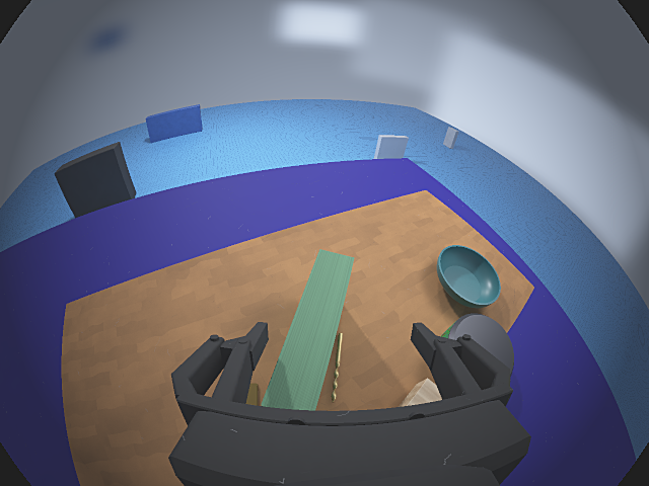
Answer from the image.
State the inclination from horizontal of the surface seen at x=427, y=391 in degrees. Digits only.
1
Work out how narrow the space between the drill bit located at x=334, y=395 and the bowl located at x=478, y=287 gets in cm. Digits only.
12.8
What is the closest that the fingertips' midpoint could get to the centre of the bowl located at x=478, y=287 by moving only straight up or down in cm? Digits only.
20.3
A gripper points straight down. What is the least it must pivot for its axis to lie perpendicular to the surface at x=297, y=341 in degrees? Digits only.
0
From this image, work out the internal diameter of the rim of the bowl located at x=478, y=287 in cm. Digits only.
9.0
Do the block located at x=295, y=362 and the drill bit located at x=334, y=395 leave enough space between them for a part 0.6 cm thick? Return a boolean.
false
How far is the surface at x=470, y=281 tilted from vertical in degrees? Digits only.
90
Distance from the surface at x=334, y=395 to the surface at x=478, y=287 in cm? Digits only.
22.7
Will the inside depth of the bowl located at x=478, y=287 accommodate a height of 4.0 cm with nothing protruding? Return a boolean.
false
